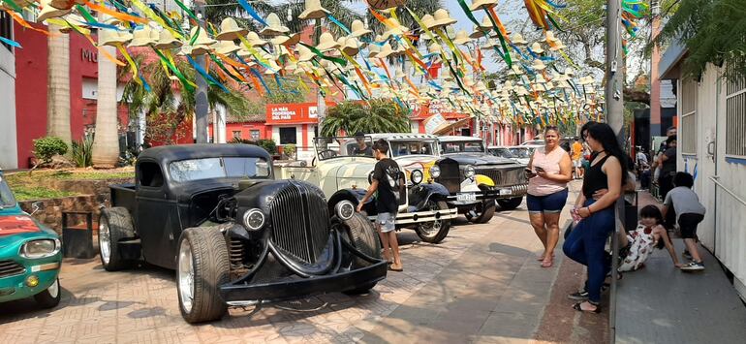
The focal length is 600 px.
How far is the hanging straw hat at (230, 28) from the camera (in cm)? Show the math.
Edge pixels: (218, 33), (247, 33)
Real span ≈ 33.8 cm
Apparent span = 247 - 218 = 29 px
Distance = focal length * real span / apparent span = 600 * 33.8 / 29 = 699.3 cm
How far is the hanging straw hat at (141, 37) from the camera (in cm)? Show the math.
Edge pixels: (132, 36), (158, 36)
Real span ≈ 29.6 cm
Apparent span = 158 - 132 = 26 px
Distance = focal length * real span / apparent span = 600 * 29.6 / 26 = 683.1 cm
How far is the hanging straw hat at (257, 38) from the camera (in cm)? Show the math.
Edge pixels: (248, 32), (264, 45)
Real span ≈ 29.2 cm
Apparent span = sqrt((264 - 248)^2 + (45 - 32)^2) = 21 px
Distance = focal length * real span / apparent span = 600 * 29.2 / 21 = 834.3 cm
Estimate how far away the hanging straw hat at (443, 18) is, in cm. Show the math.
Edge pixels: (433, 20), (456, 20)
Real span ≈ 27.0 cm
Apparent span = 456 - 433 = 23 px
Distance = focal length * real span / apparent span = 600 * 27.0 / 23 = 704.3 cm
